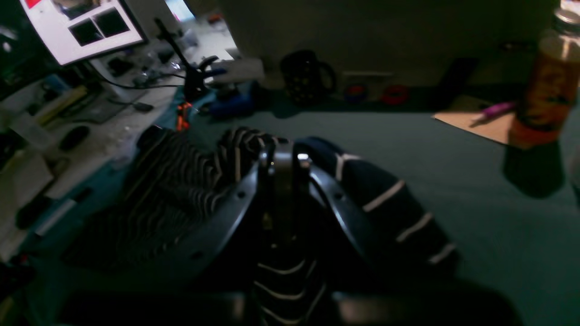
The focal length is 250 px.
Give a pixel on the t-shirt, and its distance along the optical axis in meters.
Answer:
[181, 190], 0.462 meters

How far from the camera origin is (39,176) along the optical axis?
711mm

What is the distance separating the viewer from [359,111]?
47.6cm

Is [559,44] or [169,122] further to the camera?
[169,122]

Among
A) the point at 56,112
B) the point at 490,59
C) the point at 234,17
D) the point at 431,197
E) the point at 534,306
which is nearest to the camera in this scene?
the point at 534,306

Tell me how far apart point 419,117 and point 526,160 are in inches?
6.10

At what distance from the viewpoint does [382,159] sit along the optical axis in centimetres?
38.8

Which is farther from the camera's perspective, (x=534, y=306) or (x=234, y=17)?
(x=234, y=17)

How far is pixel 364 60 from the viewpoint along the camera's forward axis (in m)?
0.557

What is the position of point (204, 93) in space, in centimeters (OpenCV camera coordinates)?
(-25.6, -20.8, 73.8)

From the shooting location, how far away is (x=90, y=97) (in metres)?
1.035

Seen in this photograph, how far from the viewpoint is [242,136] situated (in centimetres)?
44.5

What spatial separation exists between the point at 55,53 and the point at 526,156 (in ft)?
4.271

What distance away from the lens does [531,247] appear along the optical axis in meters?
0.262

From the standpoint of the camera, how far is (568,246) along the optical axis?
253 millimetres

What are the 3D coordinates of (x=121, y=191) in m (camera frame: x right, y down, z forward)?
(-0.352, 0.058, 0.514)

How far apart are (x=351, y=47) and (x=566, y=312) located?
0.529 metres

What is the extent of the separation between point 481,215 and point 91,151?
925mm
